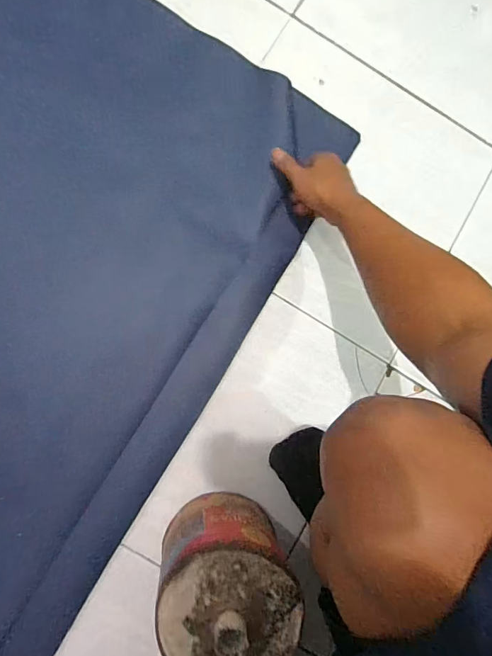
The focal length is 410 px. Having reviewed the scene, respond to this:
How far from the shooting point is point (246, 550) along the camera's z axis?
407 mm

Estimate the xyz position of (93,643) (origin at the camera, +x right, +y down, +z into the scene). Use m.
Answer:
(-0.197, 0.407, 0.506)

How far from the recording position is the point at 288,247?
61.0 cm

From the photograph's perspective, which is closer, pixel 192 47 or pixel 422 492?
pixel 422 492

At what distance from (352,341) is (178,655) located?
0.434 m

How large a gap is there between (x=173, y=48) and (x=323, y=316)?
448 mm

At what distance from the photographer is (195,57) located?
0.604m

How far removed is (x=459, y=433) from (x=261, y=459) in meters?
0.369

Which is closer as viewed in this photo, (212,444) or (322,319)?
(212,444)

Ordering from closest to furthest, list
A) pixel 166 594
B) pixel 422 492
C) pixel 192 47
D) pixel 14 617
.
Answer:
1. pixel 422 492
2. pixel 166 594
3. pixel 14 617
4. pixel 192 47

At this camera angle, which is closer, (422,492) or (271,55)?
(422,492)

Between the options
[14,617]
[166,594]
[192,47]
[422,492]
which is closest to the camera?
[422,492]

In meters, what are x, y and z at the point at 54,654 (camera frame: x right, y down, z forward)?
(-0.244, 0.417, 0.498)

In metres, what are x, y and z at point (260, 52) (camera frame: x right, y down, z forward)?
(0.022, -0.429, 0.647)

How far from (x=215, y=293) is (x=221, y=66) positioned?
0.333 metres

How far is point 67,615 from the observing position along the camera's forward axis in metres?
0.511

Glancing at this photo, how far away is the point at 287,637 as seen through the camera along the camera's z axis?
1.316ft

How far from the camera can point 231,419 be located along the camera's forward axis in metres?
0.560

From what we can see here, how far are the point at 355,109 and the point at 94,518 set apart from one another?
0.714 m

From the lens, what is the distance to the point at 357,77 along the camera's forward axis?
65.4 cm

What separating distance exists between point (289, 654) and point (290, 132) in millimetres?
649

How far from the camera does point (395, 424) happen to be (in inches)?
8.83

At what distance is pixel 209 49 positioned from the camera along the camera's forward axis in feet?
1.988
